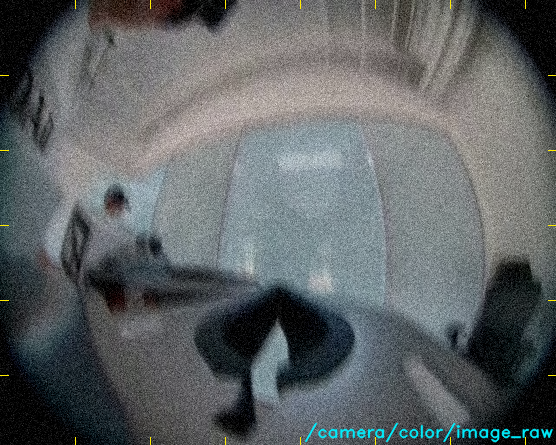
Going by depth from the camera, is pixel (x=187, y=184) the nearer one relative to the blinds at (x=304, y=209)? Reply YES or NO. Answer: NO.
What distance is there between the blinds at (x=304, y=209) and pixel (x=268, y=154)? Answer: 563 mm.
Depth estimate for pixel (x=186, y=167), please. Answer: 1267 mm.
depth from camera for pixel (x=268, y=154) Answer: 1014 mm.
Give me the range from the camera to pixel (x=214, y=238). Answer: 958 mm.
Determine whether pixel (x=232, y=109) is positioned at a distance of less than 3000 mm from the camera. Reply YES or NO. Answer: YES.
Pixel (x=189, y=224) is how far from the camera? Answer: 1058 mm.
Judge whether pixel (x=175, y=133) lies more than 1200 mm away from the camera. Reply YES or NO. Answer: YES.
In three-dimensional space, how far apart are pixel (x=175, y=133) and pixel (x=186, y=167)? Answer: 1068 mm.
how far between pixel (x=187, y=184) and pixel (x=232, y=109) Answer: 1106 mm.
